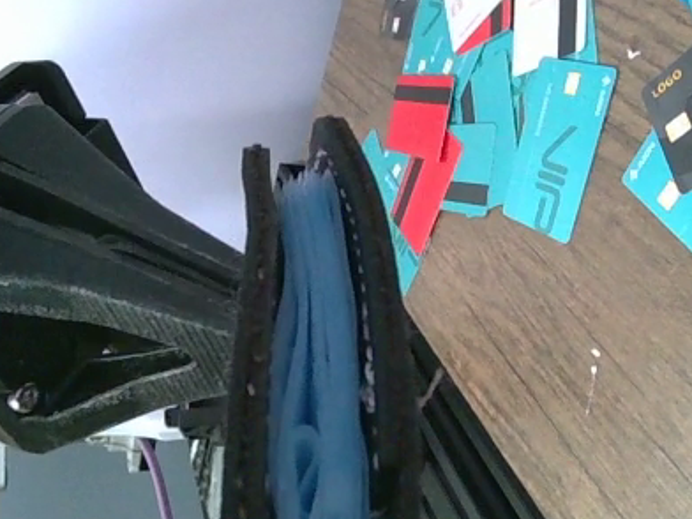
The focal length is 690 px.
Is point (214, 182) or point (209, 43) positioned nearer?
point (209, 43)

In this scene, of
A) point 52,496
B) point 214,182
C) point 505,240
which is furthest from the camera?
point 52,496

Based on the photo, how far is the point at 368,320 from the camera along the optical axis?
6.8 centimetres

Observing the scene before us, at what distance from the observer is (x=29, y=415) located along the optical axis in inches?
5.92

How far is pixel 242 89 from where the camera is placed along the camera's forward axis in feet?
2.308

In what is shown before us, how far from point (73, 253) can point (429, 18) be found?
40.4cm

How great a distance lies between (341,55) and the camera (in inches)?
24.32

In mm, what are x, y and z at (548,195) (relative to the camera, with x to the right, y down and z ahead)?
(104, -33, 362)

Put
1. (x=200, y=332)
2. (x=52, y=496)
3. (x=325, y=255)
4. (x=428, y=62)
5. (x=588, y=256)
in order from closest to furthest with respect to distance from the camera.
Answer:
(x=325, y=255) → (x=200, y=332) → (x=588, y=256) → (x=428, y=62) → (x=52, y=496)

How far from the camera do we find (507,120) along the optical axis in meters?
0.394

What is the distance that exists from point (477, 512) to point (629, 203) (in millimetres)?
202

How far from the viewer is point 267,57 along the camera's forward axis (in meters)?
0.692

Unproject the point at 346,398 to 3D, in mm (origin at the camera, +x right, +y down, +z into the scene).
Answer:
(0, 13, 63)

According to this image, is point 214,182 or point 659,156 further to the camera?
point 214,182

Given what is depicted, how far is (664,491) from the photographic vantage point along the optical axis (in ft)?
0.954

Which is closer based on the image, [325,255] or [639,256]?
[325,255]

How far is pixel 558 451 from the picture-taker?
1.142ft

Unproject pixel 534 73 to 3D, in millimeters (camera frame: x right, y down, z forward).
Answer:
(100, -99, 374)

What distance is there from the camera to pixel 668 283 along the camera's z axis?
0.294 meters

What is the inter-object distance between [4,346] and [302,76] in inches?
24.01

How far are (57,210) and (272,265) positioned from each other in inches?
3.16

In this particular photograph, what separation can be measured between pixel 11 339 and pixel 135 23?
0.560m
